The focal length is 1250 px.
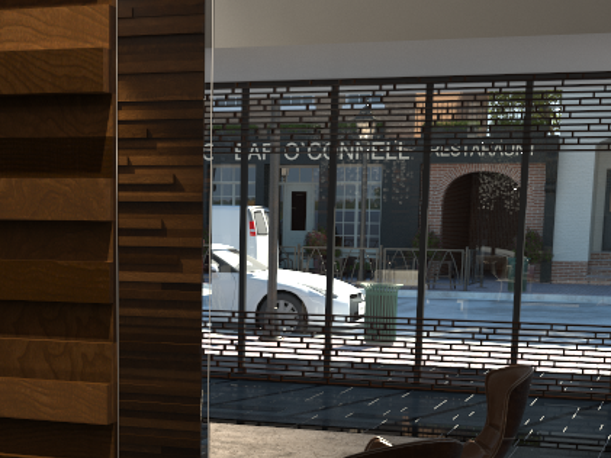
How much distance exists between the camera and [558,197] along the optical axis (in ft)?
37.1

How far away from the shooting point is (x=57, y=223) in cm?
147

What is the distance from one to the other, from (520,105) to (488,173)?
63 cm

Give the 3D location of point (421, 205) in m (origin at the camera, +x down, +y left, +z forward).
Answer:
(-0.19, -1.04, 11.63)

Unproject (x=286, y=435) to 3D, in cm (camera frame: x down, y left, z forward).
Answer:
(148, 13, 895)

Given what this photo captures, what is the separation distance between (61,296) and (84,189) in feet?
0.42

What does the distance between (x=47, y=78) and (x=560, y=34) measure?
312 inches

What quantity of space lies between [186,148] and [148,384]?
317 mm

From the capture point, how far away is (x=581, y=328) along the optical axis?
11247mm

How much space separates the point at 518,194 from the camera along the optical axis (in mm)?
11415

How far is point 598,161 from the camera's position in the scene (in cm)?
1122

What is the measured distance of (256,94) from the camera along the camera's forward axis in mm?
12118

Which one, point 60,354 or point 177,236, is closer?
point 60,354

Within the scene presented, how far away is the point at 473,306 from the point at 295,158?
2163 millimetres

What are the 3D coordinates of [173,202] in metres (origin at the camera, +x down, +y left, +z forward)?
(-0.03, 0.17, 1.62)

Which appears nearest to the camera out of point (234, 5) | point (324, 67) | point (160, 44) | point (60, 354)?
point (60, 354)

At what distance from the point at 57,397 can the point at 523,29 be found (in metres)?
8.00

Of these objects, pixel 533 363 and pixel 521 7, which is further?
pixel 533 363

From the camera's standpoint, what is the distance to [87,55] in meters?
1.43

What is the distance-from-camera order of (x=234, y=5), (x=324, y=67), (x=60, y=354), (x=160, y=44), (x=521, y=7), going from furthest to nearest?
(x=324, y=67) > (x=234, y=5) > (x=521, y=7) > (x=160, y=44) > (x=60, y=354)

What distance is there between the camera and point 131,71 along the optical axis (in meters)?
1.49

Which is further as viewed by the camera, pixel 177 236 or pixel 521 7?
pixel 521 7

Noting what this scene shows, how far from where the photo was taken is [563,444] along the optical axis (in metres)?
8.91
